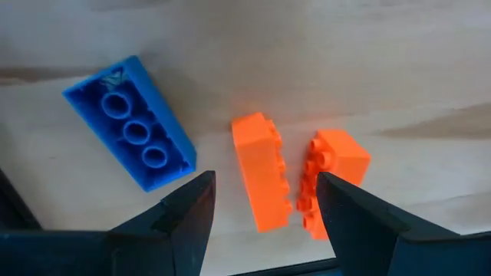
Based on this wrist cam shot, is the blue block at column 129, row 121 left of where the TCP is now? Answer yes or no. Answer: yes
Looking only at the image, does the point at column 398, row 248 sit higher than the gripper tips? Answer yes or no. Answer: no
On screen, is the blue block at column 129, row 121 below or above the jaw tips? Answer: above
